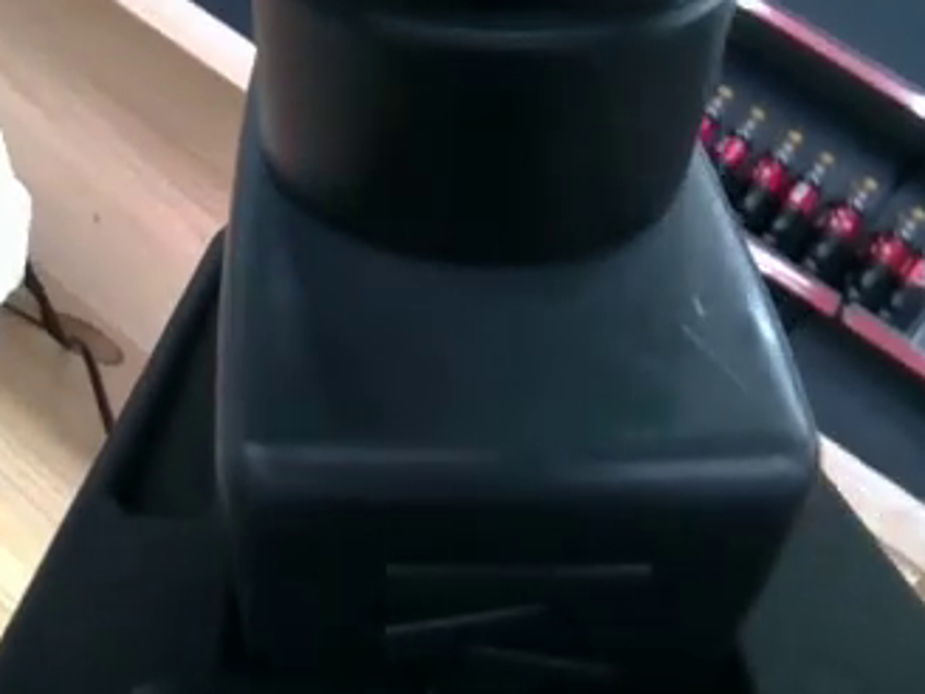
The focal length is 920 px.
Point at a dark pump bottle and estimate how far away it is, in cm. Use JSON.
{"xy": [830, 258], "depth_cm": 168.1}
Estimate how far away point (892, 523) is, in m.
0.31
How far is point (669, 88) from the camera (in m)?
0.06
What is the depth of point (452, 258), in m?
0.06
